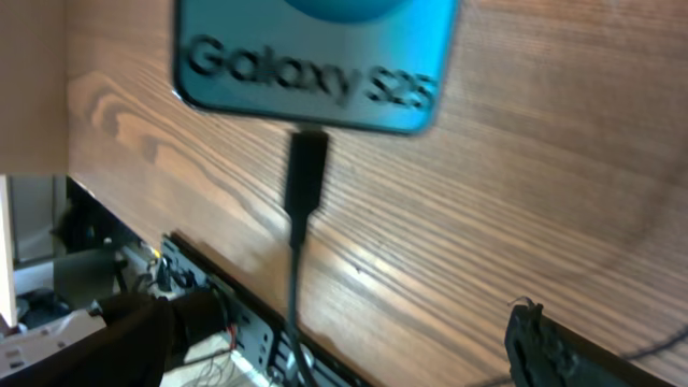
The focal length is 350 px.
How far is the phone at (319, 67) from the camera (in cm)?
8.7
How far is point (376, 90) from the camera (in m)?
0.091
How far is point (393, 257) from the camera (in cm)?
31.3
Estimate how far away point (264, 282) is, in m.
0.417
